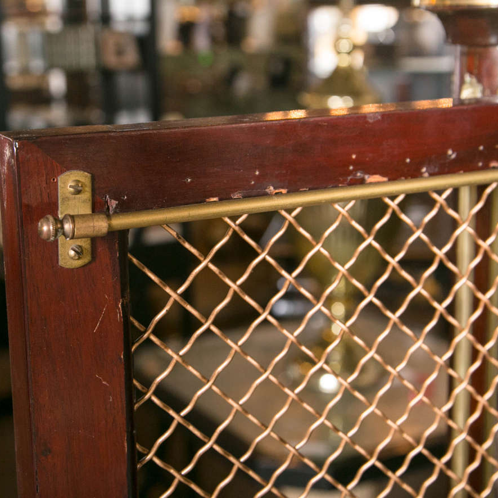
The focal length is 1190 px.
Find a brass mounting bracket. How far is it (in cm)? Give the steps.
Location: (66, 208)
Opposite edges: (66, 267), (74, 170)
Size in pixels = sqrt((74 - 66)^2 + (267 - 170)^2) = 97 px
Actual size: about 5.6 cm
Depth = focal length * actual size / size in pixels = 1190 * 5.6 / 97 = 68.7 cm
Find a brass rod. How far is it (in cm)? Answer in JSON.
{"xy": [321, 194], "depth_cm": 76.1}
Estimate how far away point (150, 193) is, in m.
0.72
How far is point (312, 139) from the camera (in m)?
0.76
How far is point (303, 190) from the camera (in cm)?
76.4
